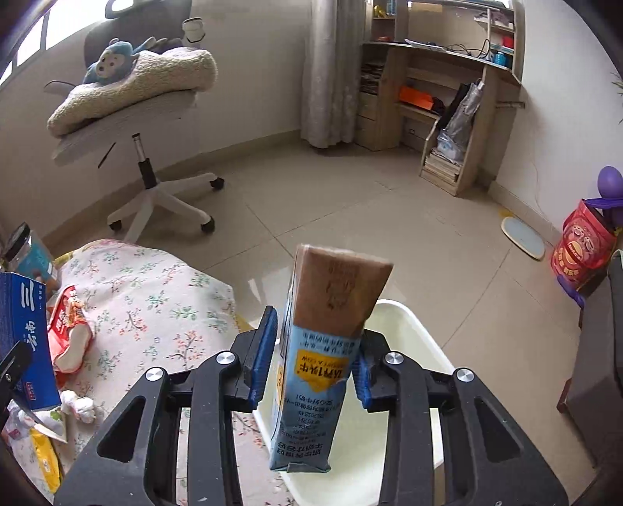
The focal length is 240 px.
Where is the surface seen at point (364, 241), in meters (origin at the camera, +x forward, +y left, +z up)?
(0.792, -0.178, 0.044)

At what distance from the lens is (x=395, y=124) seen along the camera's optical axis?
4.390 ft

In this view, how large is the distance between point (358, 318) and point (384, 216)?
2.878 feet

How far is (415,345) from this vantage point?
28.2cm

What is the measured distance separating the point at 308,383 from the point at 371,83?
1.512 metres

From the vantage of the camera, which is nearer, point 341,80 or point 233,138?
point 341,80

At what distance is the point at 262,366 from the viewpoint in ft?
0.263

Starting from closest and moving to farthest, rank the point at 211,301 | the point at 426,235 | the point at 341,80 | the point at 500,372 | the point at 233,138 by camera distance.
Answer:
1. the point at 211,301
2. the point at 500,372
3. the point at 426,235
4. the point at 341,80
5. the point at 233,138

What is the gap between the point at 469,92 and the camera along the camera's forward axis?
0.683m

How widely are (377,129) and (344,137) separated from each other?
0.706 ft

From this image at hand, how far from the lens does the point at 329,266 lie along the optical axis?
0.252 feet

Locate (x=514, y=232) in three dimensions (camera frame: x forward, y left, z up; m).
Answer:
(0.827, -0.956, 0.102)

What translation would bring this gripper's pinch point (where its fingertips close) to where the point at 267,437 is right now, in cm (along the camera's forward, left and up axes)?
(5.5, 4.5, -14.4)

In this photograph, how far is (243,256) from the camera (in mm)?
731

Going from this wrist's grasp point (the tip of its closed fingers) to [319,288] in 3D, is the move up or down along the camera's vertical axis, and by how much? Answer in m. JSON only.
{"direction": "up", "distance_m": 0.026}

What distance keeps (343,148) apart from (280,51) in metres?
0.731

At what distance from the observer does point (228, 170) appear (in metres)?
1.161

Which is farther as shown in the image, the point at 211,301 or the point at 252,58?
the point at 252,58

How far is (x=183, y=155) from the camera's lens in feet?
3.580

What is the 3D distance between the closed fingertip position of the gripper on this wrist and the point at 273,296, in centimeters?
52.0

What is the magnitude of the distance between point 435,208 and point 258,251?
769mm

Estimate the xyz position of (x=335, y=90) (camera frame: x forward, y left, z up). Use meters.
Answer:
(1.063, -0.130, 0.876)

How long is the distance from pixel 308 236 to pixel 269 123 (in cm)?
89.2

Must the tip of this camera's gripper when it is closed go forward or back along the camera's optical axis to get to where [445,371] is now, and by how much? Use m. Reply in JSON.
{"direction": "forward", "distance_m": 0.103}

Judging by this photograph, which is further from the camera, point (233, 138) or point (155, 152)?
point (233, 138)

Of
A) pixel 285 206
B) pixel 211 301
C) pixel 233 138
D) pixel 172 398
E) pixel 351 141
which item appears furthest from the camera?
pixel 351 141

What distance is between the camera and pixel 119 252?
38.9 cm
